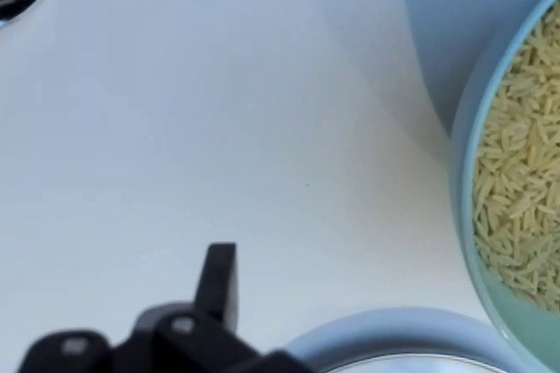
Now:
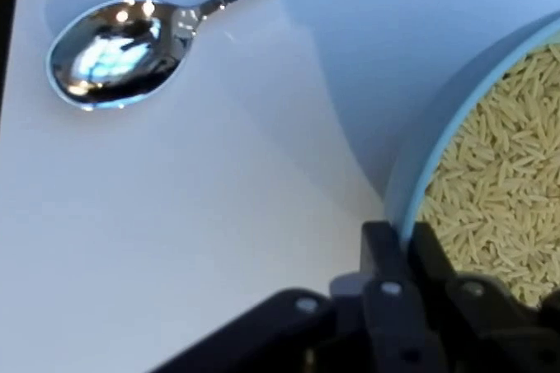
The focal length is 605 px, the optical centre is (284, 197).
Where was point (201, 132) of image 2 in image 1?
[64, 74]
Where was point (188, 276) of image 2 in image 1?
[44, 226]
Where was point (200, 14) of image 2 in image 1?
out of view
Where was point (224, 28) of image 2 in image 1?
out of view
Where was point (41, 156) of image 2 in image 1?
out of view
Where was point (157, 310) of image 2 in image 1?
[9, 258]
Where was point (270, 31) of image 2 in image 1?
out of view
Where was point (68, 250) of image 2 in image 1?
out of view
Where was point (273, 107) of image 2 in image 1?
[144, 55]
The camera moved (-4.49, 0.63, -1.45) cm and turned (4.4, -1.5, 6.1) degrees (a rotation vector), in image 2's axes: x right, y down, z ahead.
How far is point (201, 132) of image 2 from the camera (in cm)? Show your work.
In image 1: (64, 74)
Lens distortion: small
Without the rotation = (64, 74) rotated by (-4.4, 1.5, -6.1) degrees = (75, 145)
Parallax in x = 75 - 201 = -126 px
Pixels from centre = 75 - 284 = -209 px
Depth = (focal length · move right - pixels from centre · move ahead) / parallax = (605 · (-4.49) - (-209) · (-1.45)) / (-126) = (-2716.45 - 303.05) / (-126) = -3019.5 / (-126) = 24.0 cm
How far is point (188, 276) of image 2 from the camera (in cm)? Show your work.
In image 1: (44, 226)
Lens distortion: small
Without the rotation = (44, 226) rotated by (-4.4, 1.5, -6.1) degrees = (67, 297)
Parallax in x = 67 - 188 = -121 px
Pixels from centre = 67 - 284 = -217 px
Depth = (focal length · move right - pixels from centre · move ahead) / parallax = (605 · (-4.49) - (-217) · (-1.45)) / (-121) = (-2716.45 - 314.65) / (-121) = -3031.1 / (-121) = 25.1 cm
